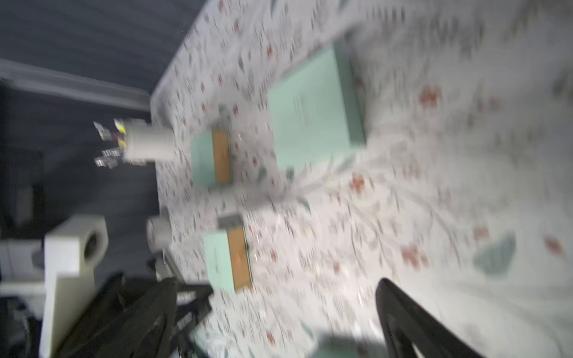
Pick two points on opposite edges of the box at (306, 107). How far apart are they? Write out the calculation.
Real size ≈ 9.7 cm
Opposite edges: (271, 115), (356, 98)
Size in pixels = √((356 - 271)² + (115 - 98)²) = 87 px
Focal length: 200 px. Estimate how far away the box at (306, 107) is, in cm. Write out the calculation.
Depth = focal length · real size / size in pixels = 200 · 9.7 / 87 = 22.3 cm
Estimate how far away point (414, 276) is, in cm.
17.8
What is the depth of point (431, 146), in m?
0.17
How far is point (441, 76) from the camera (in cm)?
16.1
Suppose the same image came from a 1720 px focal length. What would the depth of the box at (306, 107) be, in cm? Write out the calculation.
Depth = focal length · real size / size in pixels = 1720 · 9.7 / 87 = 191.8 cm
